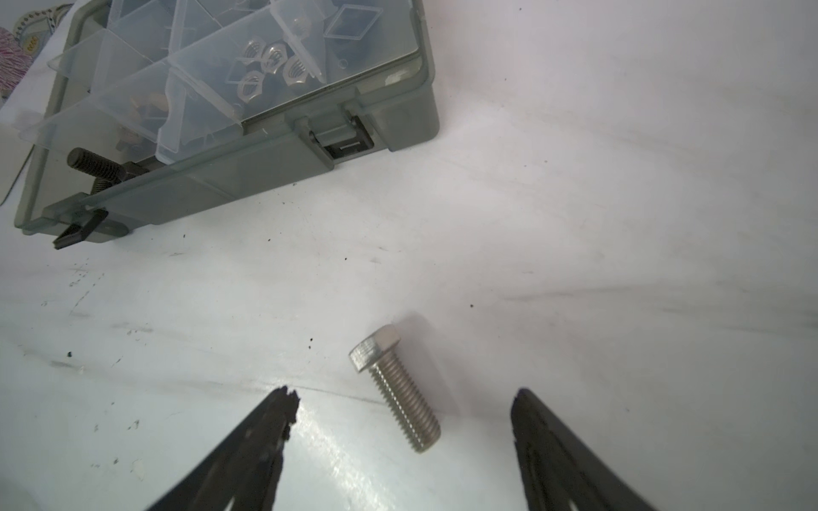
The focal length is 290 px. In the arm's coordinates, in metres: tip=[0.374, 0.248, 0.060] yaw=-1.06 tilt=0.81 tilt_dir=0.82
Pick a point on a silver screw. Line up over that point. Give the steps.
Silver screw: pixel (373, 355)
Spot straight below the gripper: (420, 385)
Error right in the image ≈ -0.017 m
Error up in the image ≈ 0.012 m
Image right, in the arm's axes = (cos(yaw), sin(yaw)) = (cos(-1.06), sin(-1.06)) = (0.489, -0.872)
Image up, in the arm's axes = (-sin(yaw), cos(yaw)) = (0.872, 0.489)
Move = error right · image right + error up · image up = -0.017 · (0.489, -0.872) + 0.012 · (0.872, 0.489) = (0.002, 0.021) m
Goal = tip + move = (0.374, 0.248) + (0.002, 0.021) = (0.376, 0.269) m
Length of the move = √(0.002² + 0.021²) = 0.021 m
Lined up before moving (within 0.02 m)? 0.021 ≥ 0.02, so no
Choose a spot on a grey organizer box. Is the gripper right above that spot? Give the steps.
Grey organizer box: pixel (364, 114)
Spot straight below the gripper: (420, 385)
Error right in the image ≈ -0.016 m
Error up in the image ≈ 0.113 m
Image right, in the arm's axes = (cos(yaw), sin(yaw)) = (cos(-1.06), sin(-1.06)) = (0.489, -0.872)
Image up, in the arm's axes = (-sin(yaw), cos(yaw)) = (0.872, 0.489)
Move = error right · image right + error up · image up = -0.016 · (0.489, -0.872) + 0.113 · (0.872, 0.489) = (0.091, 0.069) m
Goal = tip + move = (0.374, 0.248) + (0.091, 0.069) = (0.465, 0.317) m
Length of the move = √(0.091² + 0.069²) = 0.114 m
Lined up (within 0.02 m)? 0.114 ≥ 0.02, so no
